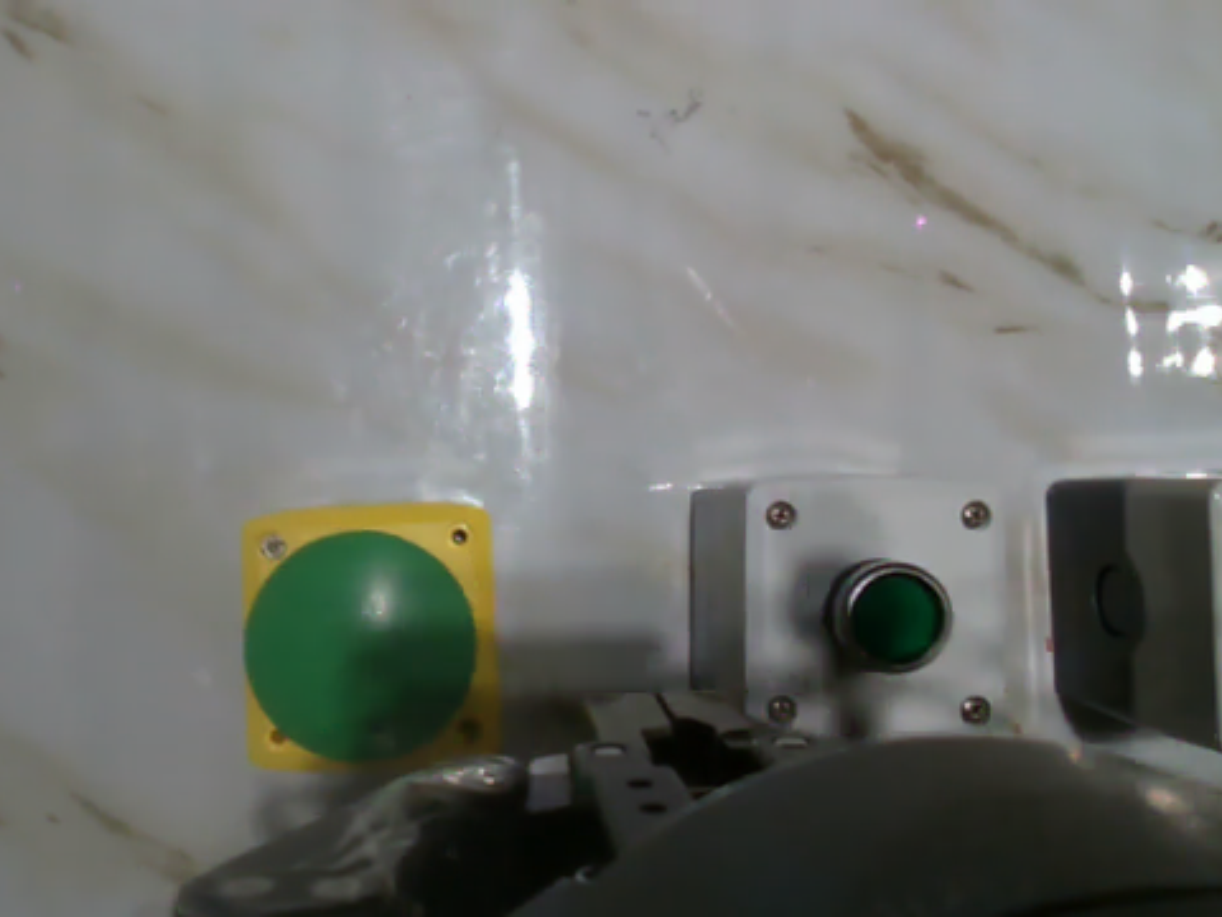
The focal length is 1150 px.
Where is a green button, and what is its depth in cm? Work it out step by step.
Pixel: (360, 627)
Opposite edges: (245, 646), (474, 646)
Span in pixels = 474 - 245 = 229 px
Actual span ≈ 5.9 cm
Depth = focal length · actual span / span in pixels = 1150 · 5.9 / 229 = 29.6 cm
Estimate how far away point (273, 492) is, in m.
0.383
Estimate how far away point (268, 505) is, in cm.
38.3
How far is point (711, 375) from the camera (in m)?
0.386
